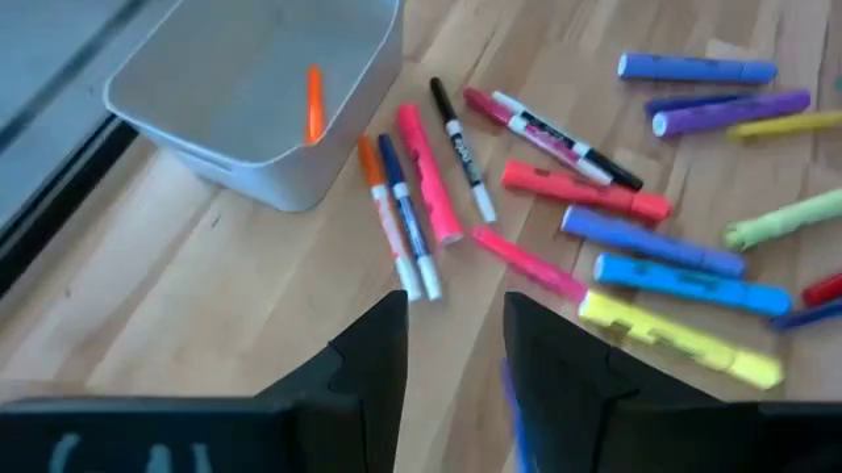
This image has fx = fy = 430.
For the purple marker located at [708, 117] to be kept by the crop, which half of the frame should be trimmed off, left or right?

left

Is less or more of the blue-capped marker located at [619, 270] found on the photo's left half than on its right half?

less

